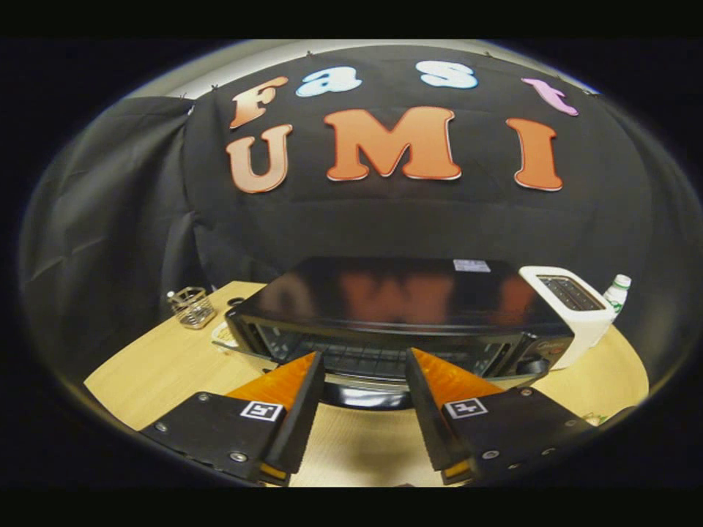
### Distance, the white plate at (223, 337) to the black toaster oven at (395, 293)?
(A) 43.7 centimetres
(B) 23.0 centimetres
(A) 43.7 centimetres

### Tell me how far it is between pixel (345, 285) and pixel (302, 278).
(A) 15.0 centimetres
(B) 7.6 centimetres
(B) 7.6 centimetres

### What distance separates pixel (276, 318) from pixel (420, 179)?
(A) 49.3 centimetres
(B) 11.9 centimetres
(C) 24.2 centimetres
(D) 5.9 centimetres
(A) 49.3 centimetres

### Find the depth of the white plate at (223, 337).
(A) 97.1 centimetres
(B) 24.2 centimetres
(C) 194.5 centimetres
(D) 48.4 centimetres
(D) 48.4 centimetres

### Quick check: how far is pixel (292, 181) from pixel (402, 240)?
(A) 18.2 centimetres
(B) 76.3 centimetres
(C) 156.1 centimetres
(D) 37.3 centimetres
(D) 37.3 centimetres

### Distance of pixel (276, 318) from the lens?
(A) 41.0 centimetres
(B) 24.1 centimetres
(B) 24.1 centimetres

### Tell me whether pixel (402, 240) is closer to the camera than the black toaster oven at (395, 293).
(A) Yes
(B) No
(B) No

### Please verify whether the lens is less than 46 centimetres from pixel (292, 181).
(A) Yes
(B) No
(B) No

